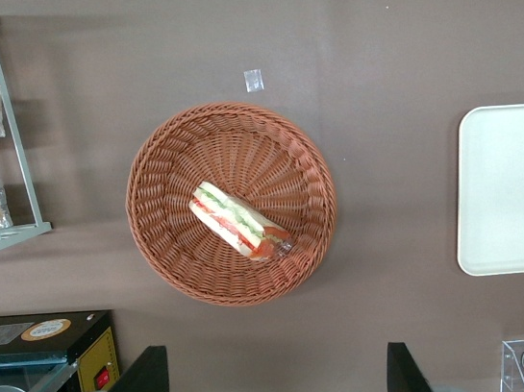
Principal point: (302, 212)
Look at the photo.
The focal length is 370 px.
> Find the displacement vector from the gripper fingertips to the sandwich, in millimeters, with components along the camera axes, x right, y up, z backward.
(-71, 42, -320)
